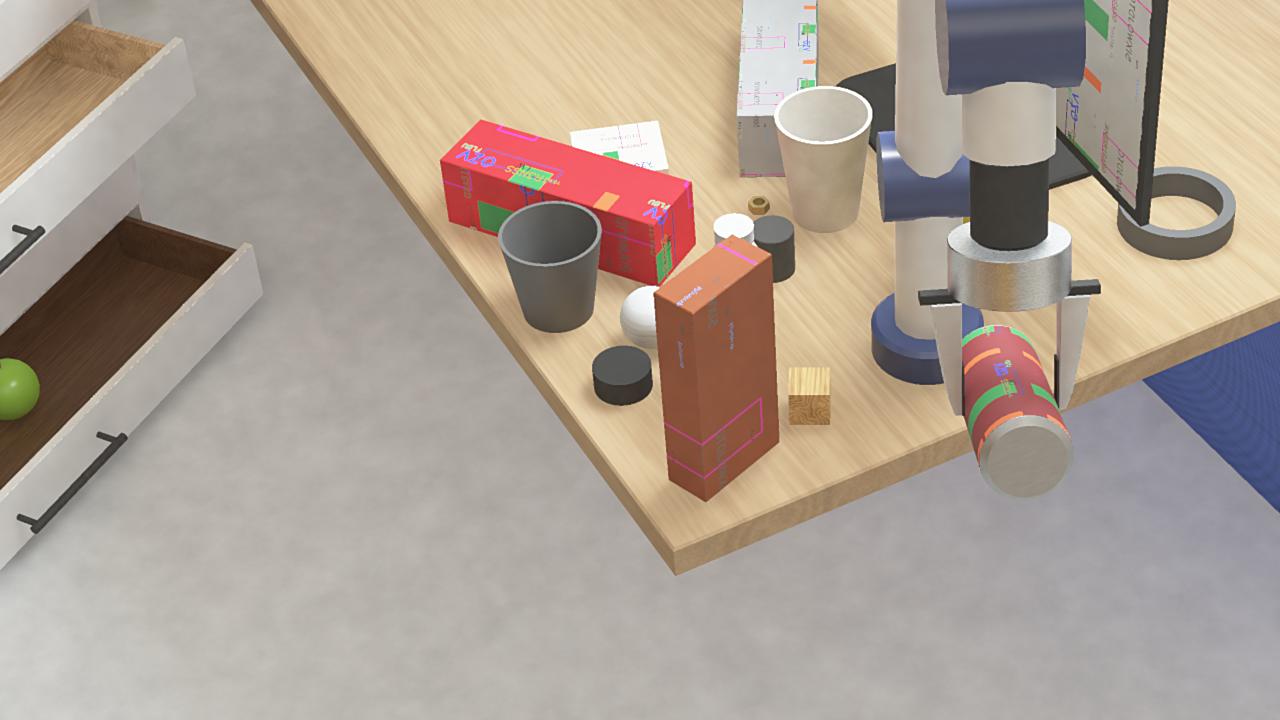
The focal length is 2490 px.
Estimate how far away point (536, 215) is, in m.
2.032
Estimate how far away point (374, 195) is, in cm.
329.9
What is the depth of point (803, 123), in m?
2.100
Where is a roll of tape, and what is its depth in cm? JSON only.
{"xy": [1183, 239], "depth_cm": 203.2}
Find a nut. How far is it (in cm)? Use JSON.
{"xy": [758, 205], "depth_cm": 212.5}
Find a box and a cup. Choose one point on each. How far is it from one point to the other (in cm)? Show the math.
Box: pixel (772, 75), depth ≈ 216.5 cm
Cup: pixel (553, 263), depth ≈ 197.0 cm
Difference across the image ≈ 25.1 cm
Depth difference = 216.5 - 197.0 = 19.5 cm
Straight-line distance = √(difference across the image² + depth difference²) = √(25.1² + 19.5²) = 31.8 cm
